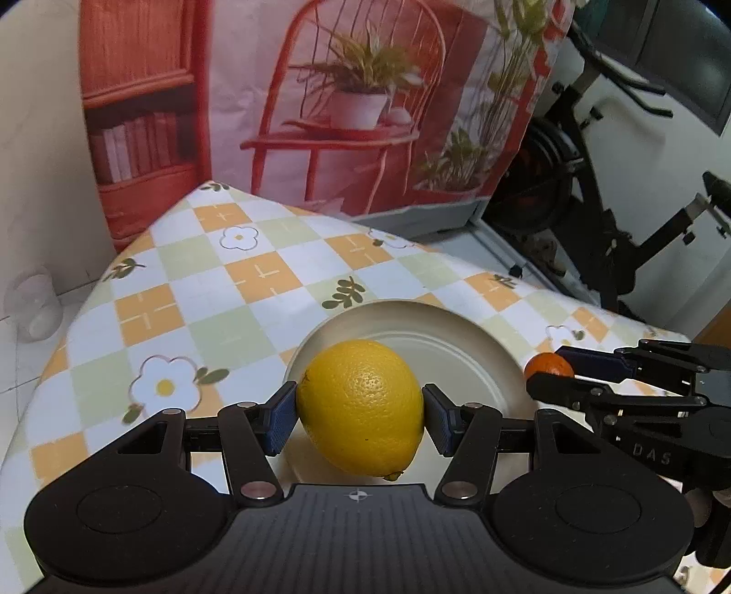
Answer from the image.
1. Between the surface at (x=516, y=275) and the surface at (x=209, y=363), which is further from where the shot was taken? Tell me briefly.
Looks like the surface at (x=516, y=275).
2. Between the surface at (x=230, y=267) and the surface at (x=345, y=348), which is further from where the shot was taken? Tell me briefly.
Looks like the surface at (x=230, y=267).
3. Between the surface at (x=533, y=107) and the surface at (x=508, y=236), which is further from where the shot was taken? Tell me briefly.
Looks like the surface at (x=508, y=236).
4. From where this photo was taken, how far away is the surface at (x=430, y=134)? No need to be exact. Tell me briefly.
It's 811 millimeters away.
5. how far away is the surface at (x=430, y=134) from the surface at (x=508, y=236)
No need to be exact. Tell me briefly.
approx 706 millimeters
